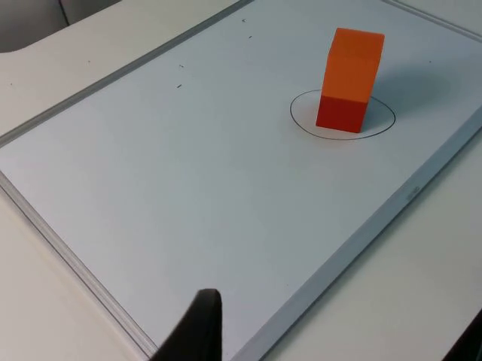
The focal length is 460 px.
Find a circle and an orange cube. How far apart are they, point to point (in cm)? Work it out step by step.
Circle: pixel (380, 118), depth ≈ 54.1 cm
Orange cube: pixel (355, 50), depth ≈ 45.5 cm
Gap in the image plane ≈ 7.3 cm
Depth gap = 54.1 - 45.5 = 8.6 cm
Total distance = √(gap in the image plane² + depth gap²) = √(7.3² + 8.6²) = 11.3 cm
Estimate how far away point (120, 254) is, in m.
0.441
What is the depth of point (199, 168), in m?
0.505
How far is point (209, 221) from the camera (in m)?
0.461
